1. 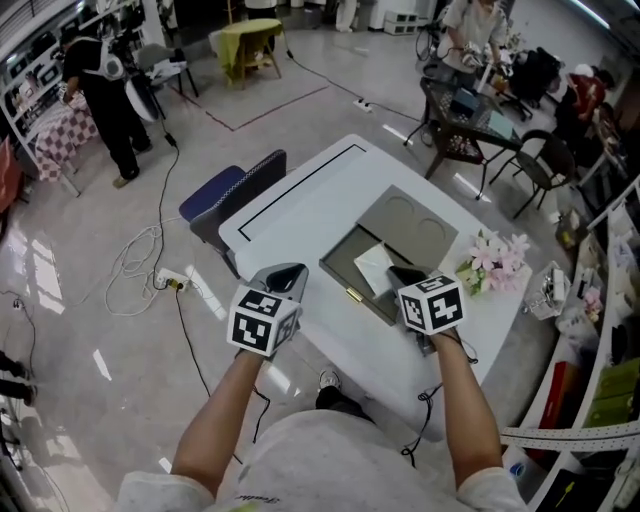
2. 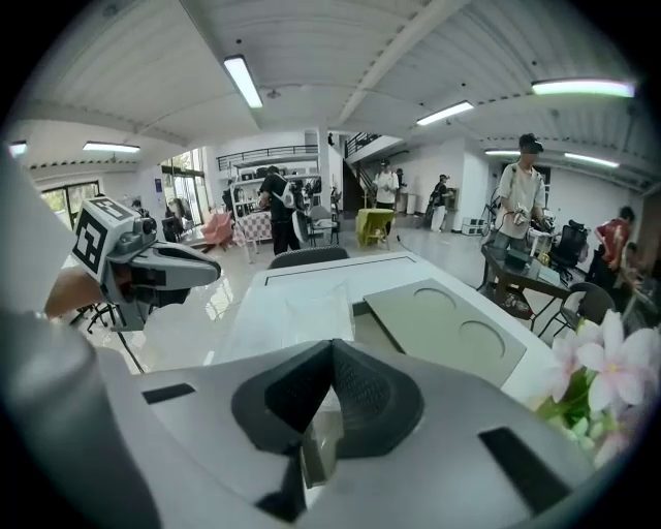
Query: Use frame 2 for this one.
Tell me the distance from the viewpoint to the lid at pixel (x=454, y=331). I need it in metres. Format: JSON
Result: {"answer_m": 0.19}
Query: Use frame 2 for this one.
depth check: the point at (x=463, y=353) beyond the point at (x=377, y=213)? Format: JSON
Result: {"answer": false}
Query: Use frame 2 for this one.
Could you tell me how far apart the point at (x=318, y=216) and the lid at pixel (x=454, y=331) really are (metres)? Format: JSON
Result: {"answer_m": 2.88}
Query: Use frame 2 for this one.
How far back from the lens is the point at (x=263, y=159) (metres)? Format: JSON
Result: {"answer_m": 2.78}
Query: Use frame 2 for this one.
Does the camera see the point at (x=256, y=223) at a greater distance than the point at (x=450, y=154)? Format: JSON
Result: {"answer": false}
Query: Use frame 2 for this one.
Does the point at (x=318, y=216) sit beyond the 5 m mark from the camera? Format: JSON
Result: {"answer": false}
